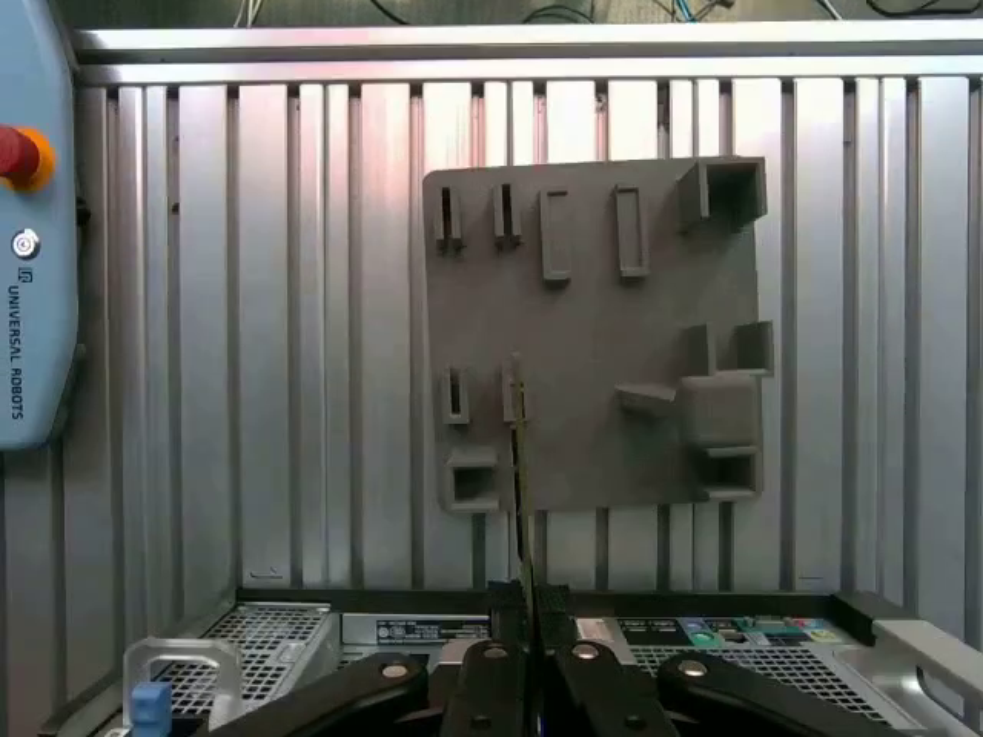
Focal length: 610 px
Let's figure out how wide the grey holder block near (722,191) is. 4.8 centimetres
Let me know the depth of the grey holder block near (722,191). 37.5 centimetres
